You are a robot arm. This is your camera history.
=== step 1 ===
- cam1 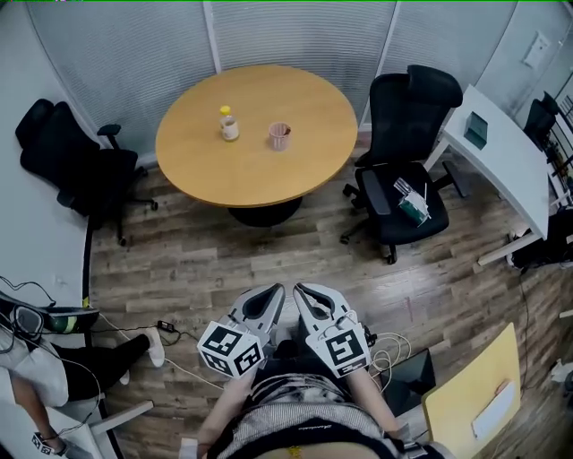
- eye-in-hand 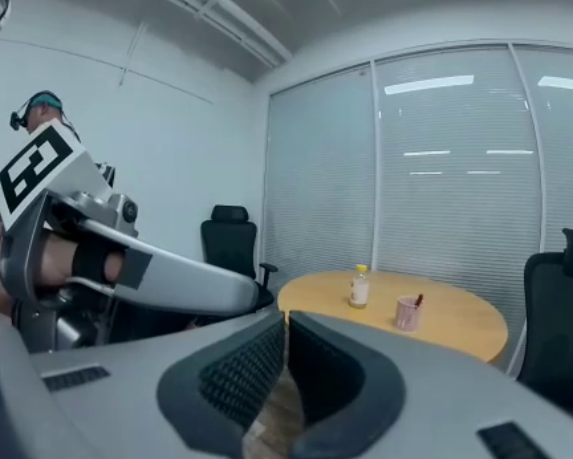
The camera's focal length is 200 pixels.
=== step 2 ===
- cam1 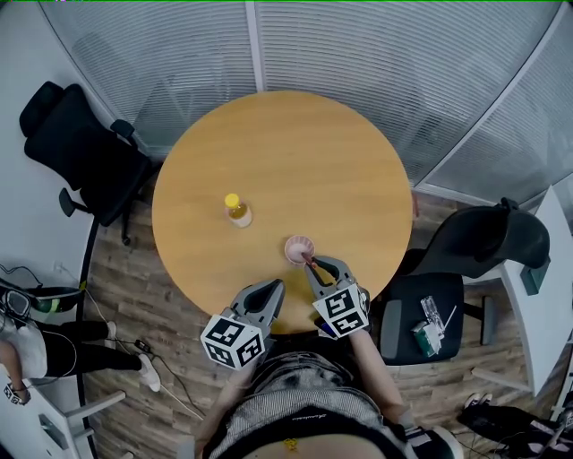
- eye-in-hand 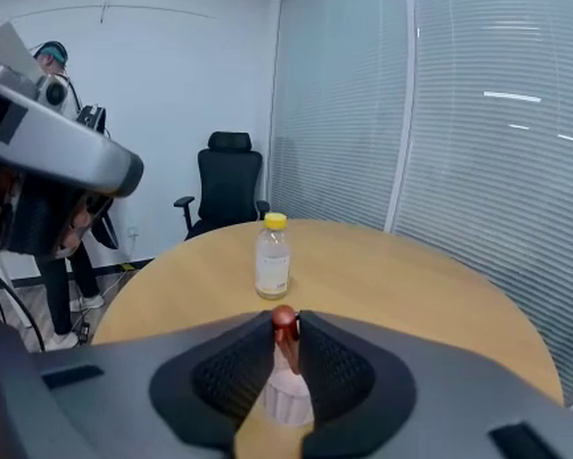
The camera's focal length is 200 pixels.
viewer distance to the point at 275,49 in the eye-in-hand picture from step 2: 1.24 m
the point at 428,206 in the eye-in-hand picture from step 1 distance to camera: 1.15 m
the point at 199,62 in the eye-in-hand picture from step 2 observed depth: 1.20 m
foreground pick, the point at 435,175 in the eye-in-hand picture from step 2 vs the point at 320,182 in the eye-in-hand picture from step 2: The point at 435,175 in the eye-in-hand picture from step 2
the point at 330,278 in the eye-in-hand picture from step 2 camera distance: 0.51 m
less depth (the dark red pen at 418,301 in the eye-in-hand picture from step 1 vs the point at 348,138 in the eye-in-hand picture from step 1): The dark red pen at 418,301 in the eye-in-hand picture from step 1
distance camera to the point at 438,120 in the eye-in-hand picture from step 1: 1.04 m
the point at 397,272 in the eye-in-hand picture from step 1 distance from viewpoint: 1.30 m
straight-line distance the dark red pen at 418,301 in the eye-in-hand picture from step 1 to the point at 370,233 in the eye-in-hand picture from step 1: 0.88 m
